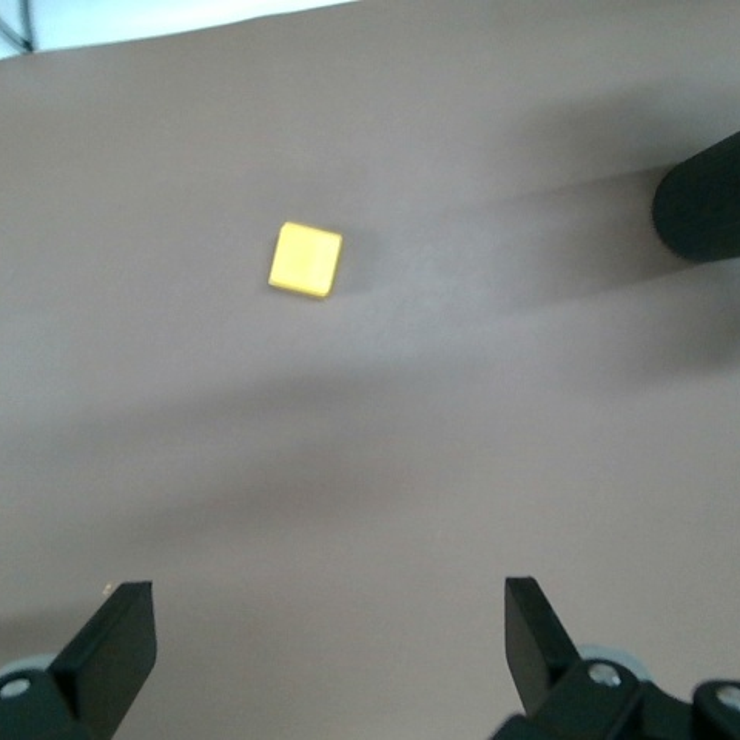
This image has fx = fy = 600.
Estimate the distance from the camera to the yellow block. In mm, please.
Approximately 497 millimeters.
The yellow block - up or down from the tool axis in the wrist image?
Up.
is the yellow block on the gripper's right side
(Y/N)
N.
